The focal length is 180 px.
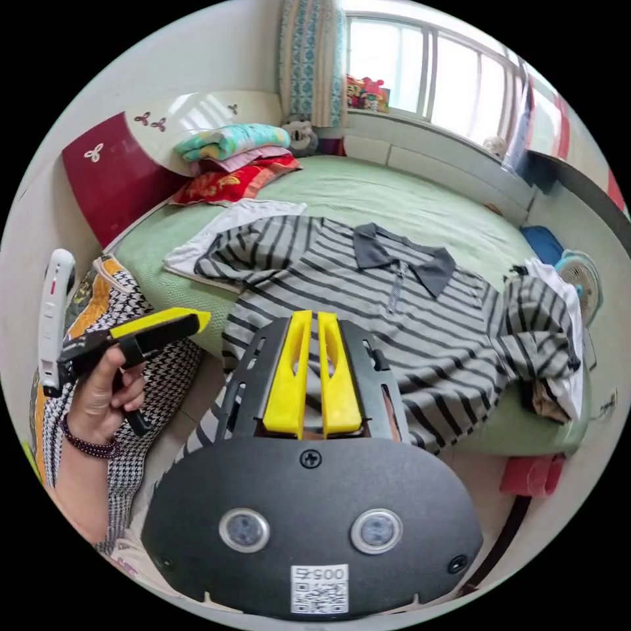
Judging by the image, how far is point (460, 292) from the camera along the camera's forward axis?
0.389 m

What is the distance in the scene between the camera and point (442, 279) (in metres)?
0.407

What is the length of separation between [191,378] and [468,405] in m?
0.965

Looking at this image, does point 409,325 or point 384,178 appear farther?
point 384,178

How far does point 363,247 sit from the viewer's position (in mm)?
444

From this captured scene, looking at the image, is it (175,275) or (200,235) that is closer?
(175,275)

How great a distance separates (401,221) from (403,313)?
0.416 m

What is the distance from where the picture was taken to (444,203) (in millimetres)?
813

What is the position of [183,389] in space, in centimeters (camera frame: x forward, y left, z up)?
(65.7, 60.3, -31.7)

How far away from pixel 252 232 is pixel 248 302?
0.219 metres

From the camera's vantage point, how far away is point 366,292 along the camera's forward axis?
0.369m

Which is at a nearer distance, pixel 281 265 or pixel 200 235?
pixel 281 265

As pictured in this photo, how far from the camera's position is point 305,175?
2.791 feet

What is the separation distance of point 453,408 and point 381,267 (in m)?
0.336

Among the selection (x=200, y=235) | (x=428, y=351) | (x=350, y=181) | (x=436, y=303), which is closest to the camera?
(x=428, y=351)

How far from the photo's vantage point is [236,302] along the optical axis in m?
0.366

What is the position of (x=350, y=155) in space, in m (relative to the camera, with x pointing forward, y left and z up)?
(1.241, -0.285, 1.445)

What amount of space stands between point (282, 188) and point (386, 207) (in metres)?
0.479

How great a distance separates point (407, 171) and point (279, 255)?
5.217ft

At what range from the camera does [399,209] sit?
2.049 feet

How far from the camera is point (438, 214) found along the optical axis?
67.5cm

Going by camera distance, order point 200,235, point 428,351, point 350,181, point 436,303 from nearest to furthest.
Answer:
point 428,351 < point 436,303 < point 200,235 < point 350,181

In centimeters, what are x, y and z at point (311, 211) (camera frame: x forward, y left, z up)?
(55.7, 2.0, 35.6)
